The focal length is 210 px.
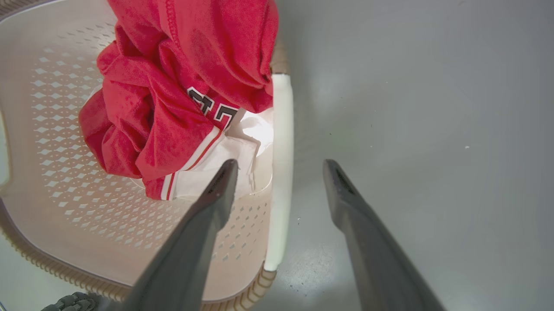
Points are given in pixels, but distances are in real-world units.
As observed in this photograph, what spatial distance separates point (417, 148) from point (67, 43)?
0.42m

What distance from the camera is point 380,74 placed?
0.779 feet

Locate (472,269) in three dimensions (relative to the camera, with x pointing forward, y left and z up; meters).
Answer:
(0.252, -0.245, -0.143)

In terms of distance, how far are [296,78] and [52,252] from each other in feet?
1.03

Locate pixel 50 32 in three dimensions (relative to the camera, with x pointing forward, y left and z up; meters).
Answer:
(0.220, 0.245, 0.133)

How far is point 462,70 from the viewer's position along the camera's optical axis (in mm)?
219

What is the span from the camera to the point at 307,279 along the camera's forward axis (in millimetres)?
304

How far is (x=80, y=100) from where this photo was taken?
28.8 centimetres

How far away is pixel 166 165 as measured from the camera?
245 mm

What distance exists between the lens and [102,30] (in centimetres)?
24.2

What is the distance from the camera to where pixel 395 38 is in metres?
0.23

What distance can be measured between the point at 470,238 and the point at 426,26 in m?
0.25

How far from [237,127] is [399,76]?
194 millimetres

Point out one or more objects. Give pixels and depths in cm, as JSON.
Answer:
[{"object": "clothes", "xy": [173, 87], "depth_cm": 21.9}]

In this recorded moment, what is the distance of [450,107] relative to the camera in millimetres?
228
